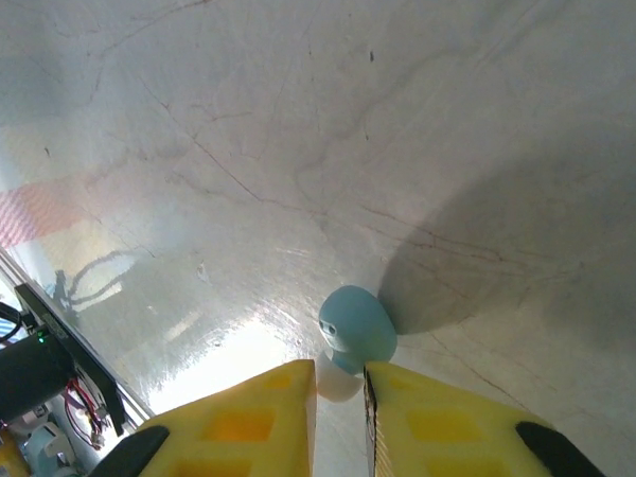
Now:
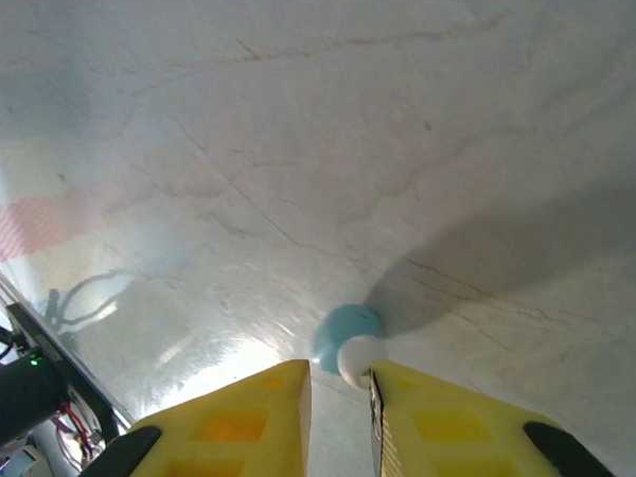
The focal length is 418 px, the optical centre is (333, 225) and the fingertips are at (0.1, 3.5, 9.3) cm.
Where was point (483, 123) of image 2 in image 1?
[426, 46]
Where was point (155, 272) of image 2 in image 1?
[137, 242]
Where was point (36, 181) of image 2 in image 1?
[27, 160]
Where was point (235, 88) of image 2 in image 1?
[189, 37]
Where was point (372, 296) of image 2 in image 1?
[333, 249]
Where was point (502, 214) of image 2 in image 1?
[451, 147]
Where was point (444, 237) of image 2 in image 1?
[396, 179]
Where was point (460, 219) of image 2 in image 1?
[410, 158]
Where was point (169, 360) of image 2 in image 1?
[171, 339]
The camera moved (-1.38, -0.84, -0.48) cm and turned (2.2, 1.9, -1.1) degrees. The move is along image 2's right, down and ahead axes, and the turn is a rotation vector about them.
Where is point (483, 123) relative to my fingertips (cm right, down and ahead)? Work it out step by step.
Same point in image 1: (426, 46)
Lens distortion: small
Corrected for the turn = (426, 46) rotated by (-2.2, -1.9, 1.1) degrees = (413, 67)
Disparity in x = 413 - 483 = -70 px
Pixels from centre = 413 - 333 = 80 px
Depth = (focal length * move right - pixels from centre * move ahead) / disparity = (418 * (-1.38) - 80 * (-0.48)) / (-70) = (-576.84 - (-38.4)) / (-70) = -538.44 / (-70) = 7.7 cm
Right of the camera = (x - centre x) * depth / focal length = (483 - 333) * 7.7 / 418 = 2.8 cm
Down from the camera = (y - centre y) * depth / focal length = (123 - 225) * 7.7 / 418 = -1.9 cm
Offset = (right, down, depth) - fingertips = (2.8, -1.9, 7.7) - (0.1, 3.5, 9.3) = (2.7, -5.4, -1.6) cm
If I closed now, would that point be between the fingertips? no
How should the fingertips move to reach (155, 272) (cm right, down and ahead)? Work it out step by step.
Same point in image 1: (137, 242)
Lens distortion: small
Corrected for the turn = (137, 242) rotated by (-2.2, -1.9, 1.1) degrees = (119, 255)
Disparity in x = 119 - 155 = -36 px
Pixels from centre = 119 - 333 = -214 px
Depth = (focal length * move right - pixels from centre * move ahead) / disparity = (418 * (-1.38) - (-214) * (-0.48)) / (-36) = (-576.84 - 102.72) / (-36) = -679.56 / (-36) = 18.9 cm
Right of the camera = (x - centre x) * depth / focal length = (155 - 333) * 18.9 / 418 = -8.0 cm
Down from the camera = (y - centre y) * depth / focal length = (272 - 225) * 18.9 / 418 = 2.1 cm
Offset = (right, down, depth) - fingertips = (-8.0, 2.1, 18.9) - (0.1, 3.5, 9.3) = (-8.1, -1.4, 9.6) cm
If I closed now, would that point be between the fingertips? no
